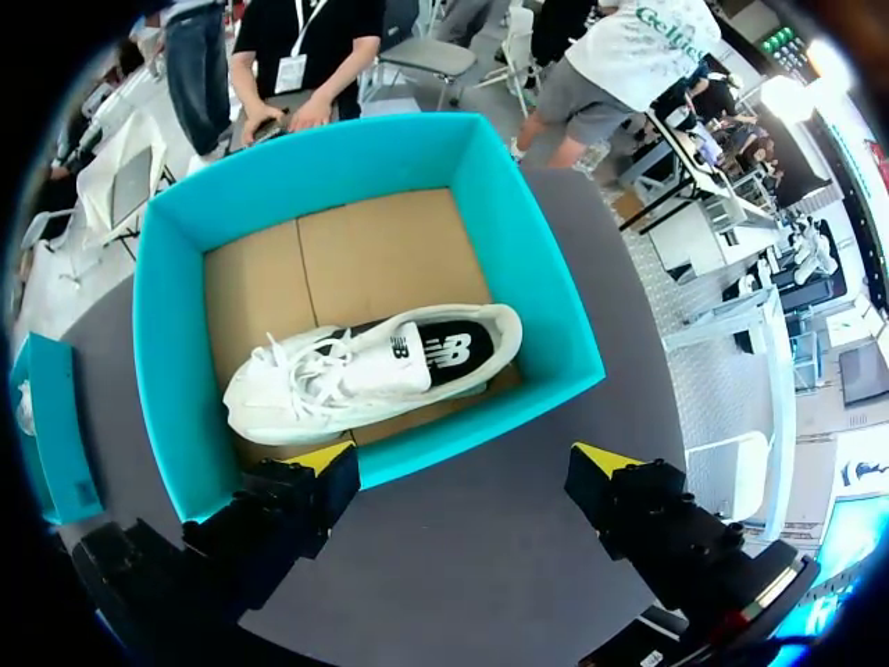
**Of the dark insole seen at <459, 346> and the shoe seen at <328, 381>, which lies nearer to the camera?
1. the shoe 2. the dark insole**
1

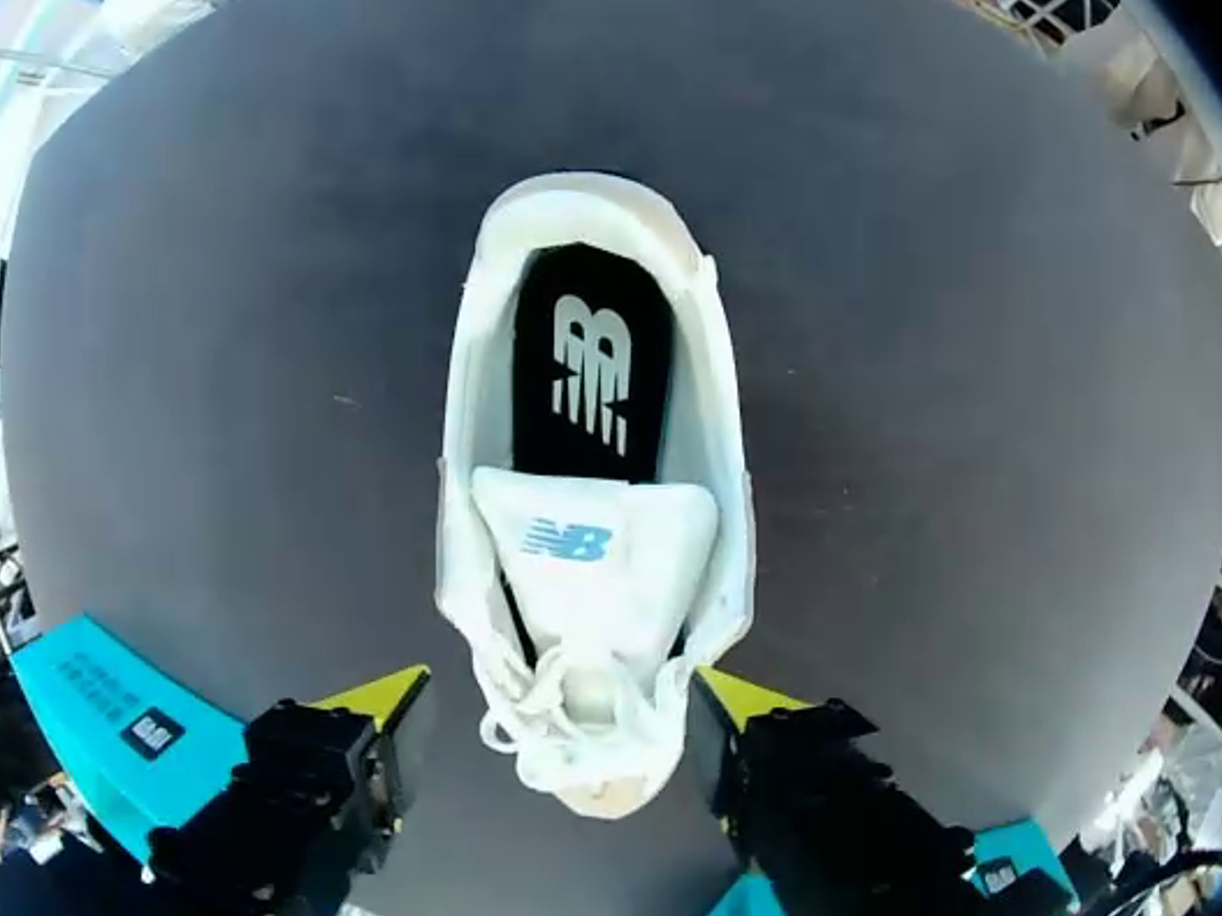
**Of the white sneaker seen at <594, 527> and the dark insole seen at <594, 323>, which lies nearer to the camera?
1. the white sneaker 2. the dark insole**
1

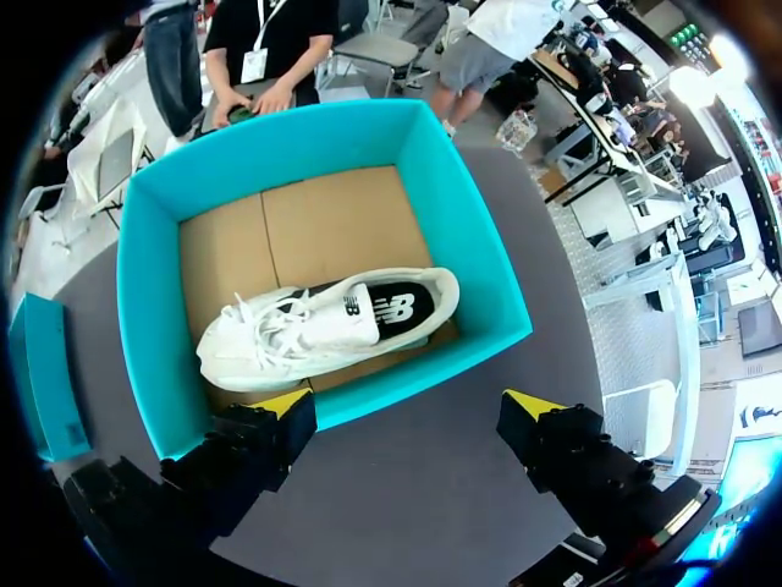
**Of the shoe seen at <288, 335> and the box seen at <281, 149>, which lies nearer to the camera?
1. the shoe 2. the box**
1

